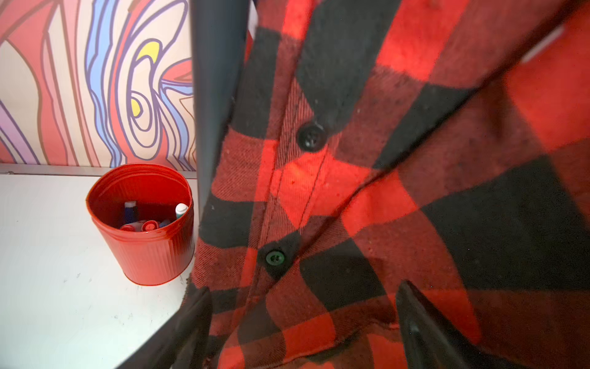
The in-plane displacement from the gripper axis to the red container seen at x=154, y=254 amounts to 18.1 cm to the left and 10.9 cm down.
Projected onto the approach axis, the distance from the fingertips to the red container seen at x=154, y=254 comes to 13.4 cm.
